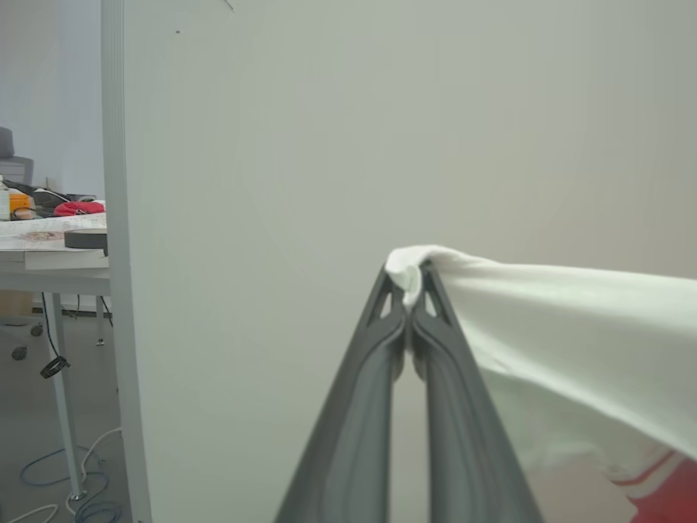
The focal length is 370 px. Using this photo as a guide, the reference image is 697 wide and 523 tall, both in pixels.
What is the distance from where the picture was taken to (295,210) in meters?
0.376

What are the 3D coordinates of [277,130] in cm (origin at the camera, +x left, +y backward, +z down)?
(6.9, -36.5, -12.8)

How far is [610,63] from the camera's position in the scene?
0.955ft

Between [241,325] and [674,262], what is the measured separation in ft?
1.427

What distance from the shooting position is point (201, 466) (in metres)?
0.447

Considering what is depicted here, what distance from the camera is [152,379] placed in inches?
17.49

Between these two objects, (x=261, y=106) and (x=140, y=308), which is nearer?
(x=261, y=106)

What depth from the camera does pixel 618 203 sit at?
310 mm

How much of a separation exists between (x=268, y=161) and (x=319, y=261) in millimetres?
111

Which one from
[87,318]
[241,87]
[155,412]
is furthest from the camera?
[87,318]

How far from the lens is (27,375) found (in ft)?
6.145

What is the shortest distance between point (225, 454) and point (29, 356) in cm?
226.1

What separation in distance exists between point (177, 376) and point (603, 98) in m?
0.519

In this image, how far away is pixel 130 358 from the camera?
0.447m

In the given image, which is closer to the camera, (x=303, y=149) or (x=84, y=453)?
(x=303, y=149)

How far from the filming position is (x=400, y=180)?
1.145 ft

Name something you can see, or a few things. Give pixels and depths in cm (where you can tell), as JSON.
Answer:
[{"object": "garment", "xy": [627, 340]}, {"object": "pale flat wall panel", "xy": [437, 123], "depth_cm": 33.2}]

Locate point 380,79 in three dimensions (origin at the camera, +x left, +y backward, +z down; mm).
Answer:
(-30, -333, -169)
